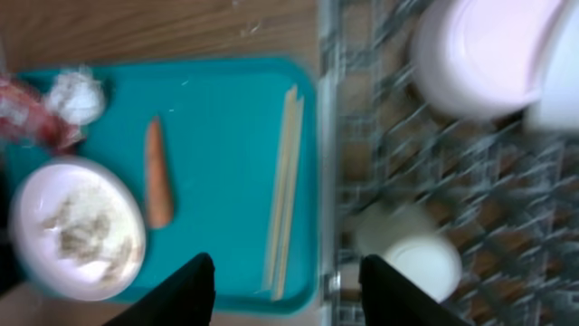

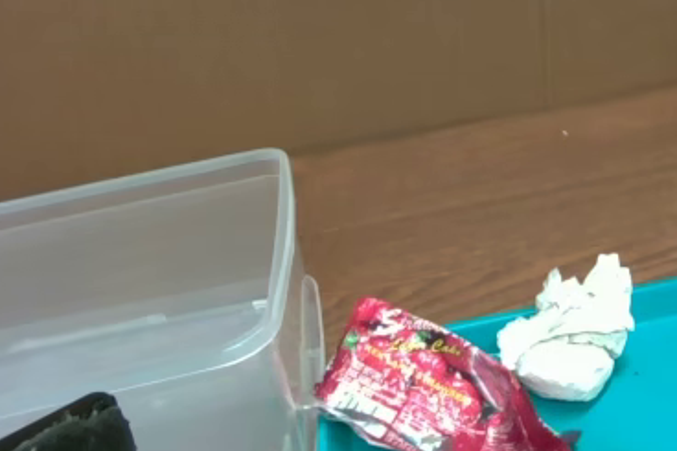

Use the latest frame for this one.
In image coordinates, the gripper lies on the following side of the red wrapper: left.
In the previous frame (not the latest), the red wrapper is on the left.
